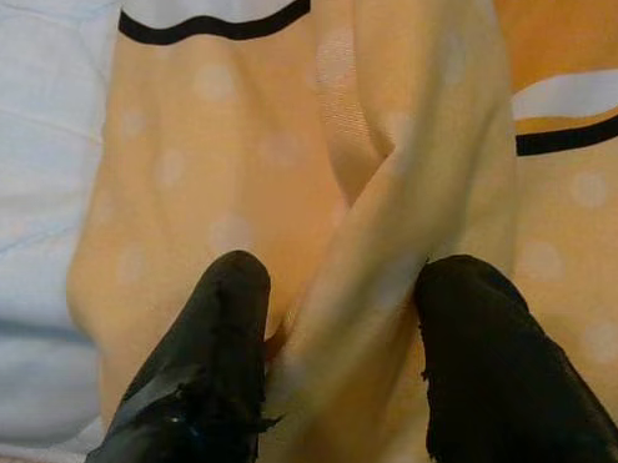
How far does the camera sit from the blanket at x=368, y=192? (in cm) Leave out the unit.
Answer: 8.9
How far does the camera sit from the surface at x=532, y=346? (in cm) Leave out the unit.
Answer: 6.9
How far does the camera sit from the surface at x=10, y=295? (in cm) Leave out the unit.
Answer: 15.7
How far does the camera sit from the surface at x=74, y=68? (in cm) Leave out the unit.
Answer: 19.5
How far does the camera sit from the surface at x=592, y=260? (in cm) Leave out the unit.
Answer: 11.6
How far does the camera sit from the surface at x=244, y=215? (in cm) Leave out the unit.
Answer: 12.1
